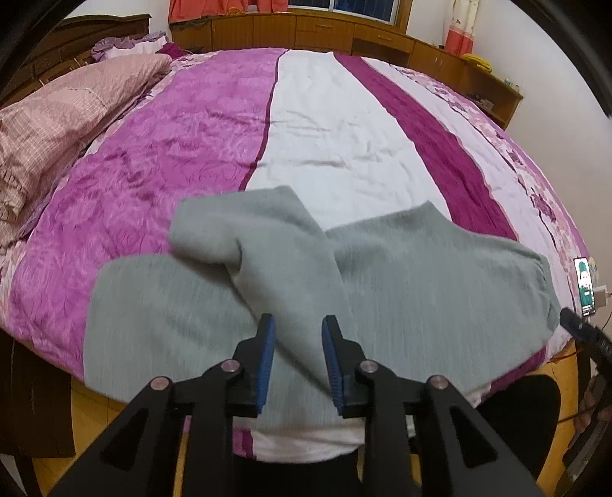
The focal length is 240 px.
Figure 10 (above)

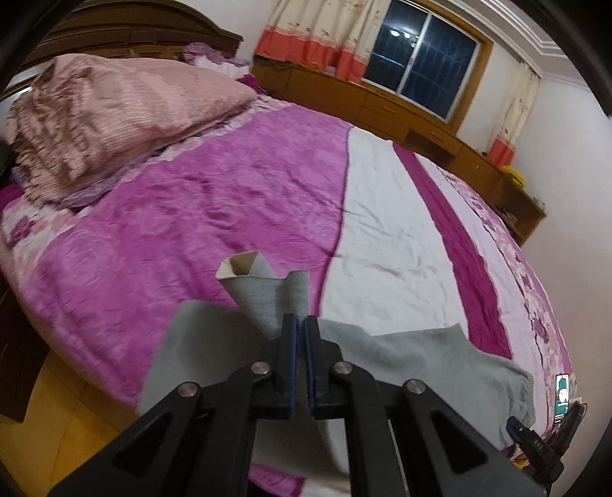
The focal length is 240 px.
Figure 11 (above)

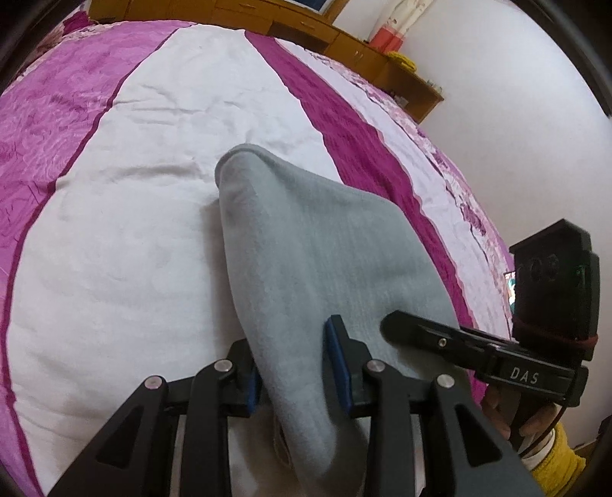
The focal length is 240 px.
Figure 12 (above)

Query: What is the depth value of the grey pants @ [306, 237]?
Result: 124 mm
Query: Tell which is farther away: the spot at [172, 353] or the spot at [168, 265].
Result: the spot at [168, 265]
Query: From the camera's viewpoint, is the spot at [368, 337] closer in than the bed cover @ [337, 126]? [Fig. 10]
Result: yes
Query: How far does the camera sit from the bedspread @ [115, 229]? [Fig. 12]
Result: 115 mm
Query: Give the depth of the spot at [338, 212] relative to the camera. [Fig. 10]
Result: 264 mm
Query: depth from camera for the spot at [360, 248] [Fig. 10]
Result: 231 mm
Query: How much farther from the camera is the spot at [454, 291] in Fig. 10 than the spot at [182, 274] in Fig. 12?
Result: 93 mm
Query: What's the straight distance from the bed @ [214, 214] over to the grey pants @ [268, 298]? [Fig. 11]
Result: 251 mm
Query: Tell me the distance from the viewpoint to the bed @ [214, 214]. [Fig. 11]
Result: 349 mm
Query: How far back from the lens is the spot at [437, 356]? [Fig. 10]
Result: 180 mm
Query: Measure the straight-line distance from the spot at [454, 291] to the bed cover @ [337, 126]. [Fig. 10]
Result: 348 mm
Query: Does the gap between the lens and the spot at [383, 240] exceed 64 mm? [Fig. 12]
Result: yes
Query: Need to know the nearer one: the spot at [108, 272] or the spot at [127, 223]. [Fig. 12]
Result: the spot at [108, 272]
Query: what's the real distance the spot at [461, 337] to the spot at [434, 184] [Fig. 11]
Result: 863 mm
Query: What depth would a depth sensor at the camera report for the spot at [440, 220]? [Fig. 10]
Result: 245 mm
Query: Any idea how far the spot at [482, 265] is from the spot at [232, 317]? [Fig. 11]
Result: 657 mm
